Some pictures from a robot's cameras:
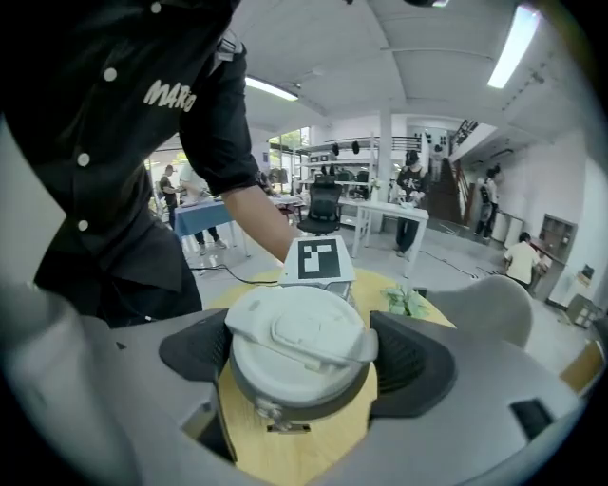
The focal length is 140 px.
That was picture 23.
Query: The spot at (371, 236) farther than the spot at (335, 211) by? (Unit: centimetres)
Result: 75 centimetres.
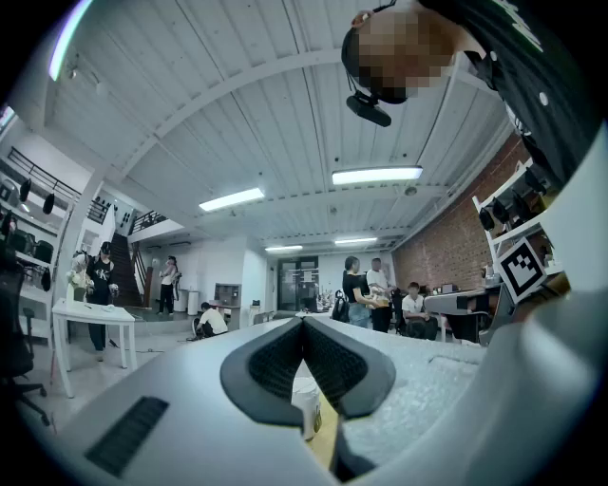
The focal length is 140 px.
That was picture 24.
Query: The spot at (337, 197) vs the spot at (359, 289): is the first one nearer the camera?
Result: No.
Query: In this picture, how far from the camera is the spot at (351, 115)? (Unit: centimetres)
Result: 123 centimetres.
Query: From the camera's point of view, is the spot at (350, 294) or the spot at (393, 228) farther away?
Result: The spot at (393, 228).
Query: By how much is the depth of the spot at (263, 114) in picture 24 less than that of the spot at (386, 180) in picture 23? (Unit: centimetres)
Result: 161 centimetres.
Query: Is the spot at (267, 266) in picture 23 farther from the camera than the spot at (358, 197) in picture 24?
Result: No.
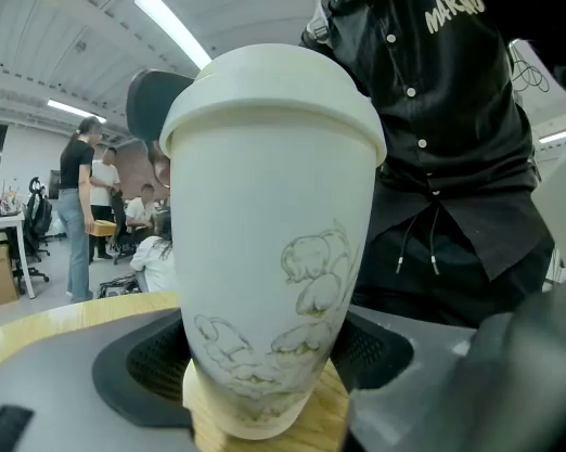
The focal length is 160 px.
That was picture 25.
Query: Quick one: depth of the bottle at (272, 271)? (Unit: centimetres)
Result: 8 centimetres.
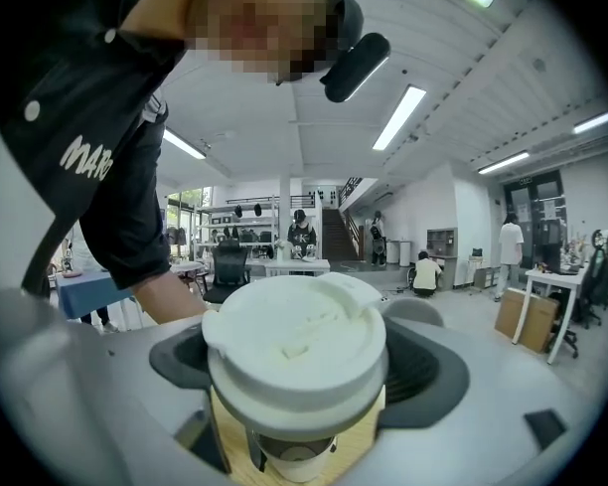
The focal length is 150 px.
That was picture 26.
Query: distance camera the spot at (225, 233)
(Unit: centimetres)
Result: 305 centimetres.
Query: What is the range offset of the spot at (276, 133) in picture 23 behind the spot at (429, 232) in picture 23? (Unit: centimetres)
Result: 143 centimetres.
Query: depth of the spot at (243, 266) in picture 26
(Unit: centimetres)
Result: 206 centimetres.
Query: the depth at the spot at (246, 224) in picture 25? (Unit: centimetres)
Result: 7 centimetres.
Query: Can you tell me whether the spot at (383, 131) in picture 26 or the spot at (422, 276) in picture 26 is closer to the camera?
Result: The spot at (383, 131) in picture 26.
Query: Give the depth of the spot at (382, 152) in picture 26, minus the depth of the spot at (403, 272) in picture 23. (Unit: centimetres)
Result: 99 centimetres.
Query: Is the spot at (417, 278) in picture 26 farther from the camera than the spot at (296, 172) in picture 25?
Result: Yes.
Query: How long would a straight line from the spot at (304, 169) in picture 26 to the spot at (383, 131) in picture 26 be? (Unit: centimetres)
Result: 217 centimetres.
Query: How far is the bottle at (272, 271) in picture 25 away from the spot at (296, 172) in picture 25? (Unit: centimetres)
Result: 5 centimetres.
